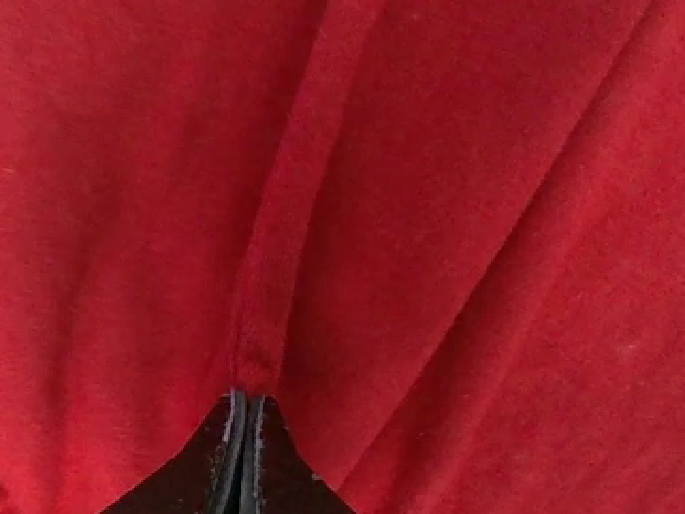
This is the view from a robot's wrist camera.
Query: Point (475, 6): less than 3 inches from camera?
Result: Nope.
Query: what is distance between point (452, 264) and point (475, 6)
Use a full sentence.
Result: A straight line from point (452, 264) to point (475, 6) would be 1.9 inches long.
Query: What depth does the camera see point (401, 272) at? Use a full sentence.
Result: By my estimate, point (401, 272) is 6.0 inches from the camera.
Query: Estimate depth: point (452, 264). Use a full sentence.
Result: The depth of point (452, 264) is 6.0 inches.
